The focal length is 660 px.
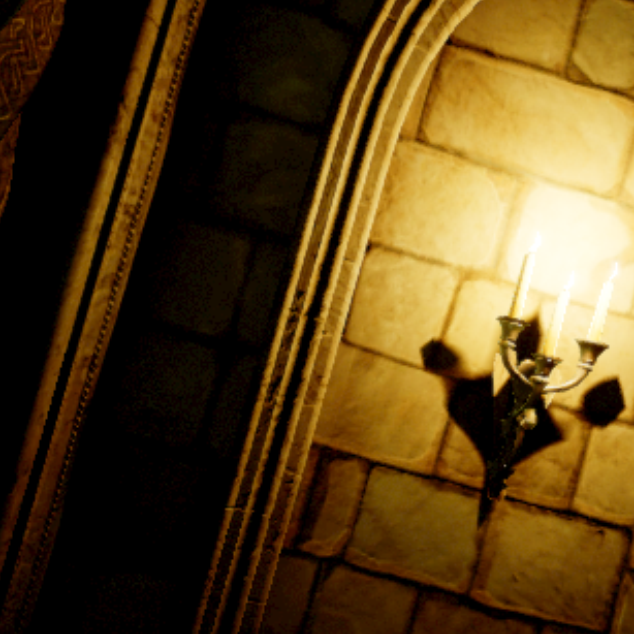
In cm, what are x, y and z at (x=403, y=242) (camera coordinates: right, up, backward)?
(36, 30, -280)

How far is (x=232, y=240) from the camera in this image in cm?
254

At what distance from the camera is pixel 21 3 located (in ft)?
7.08

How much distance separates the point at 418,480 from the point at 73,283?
5.12 ft

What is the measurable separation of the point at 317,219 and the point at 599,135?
131cm

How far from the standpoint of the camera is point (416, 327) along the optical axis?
2.77 m

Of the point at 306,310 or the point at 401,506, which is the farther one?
the point at 401,506

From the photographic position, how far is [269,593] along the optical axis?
104 inches

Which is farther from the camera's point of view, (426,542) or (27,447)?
(426,542)

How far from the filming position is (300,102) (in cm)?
260

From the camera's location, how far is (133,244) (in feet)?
8.12

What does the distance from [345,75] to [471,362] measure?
4.07ft

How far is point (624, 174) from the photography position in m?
2.89

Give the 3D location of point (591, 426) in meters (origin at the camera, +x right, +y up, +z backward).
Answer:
(1.17, -0.48, -2.81)

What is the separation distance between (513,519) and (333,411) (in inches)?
34.9

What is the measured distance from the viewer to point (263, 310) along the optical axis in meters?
2.53

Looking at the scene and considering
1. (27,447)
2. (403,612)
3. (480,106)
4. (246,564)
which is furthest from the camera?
(480,106)

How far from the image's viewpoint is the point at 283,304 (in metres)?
2.46

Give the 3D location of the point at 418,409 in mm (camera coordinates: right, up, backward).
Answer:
(422, -397, -2745)

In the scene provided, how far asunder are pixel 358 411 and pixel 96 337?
1.08 metres

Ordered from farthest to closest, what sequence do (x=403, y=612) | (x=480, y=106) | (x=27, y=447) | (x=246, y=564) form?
(x=480, y=106) → (x=403, y=612) → (x=246, y=564) → (x=27, y=447)

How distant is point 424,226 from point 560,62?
909mm

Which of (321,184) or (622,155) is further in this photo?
(622,155)
